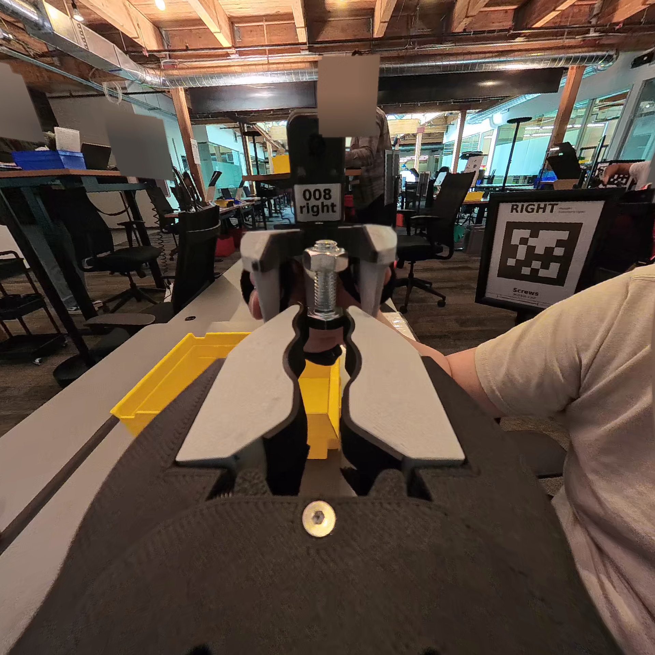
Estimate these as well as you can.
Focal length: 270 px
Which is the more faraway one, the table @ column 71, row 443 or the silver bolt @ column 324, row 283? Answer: the table
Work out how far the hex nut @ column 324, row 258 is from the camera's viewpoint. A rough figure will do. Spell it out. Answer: eleven centimetres
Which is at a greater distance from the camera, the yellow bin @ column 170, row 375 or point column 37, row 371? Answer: point column 37, row 371
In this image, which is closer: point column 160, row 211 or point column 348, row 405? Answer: point column 348, row 405
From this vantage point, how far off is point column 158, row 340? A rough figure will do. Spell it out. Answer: seventy-three centimetres
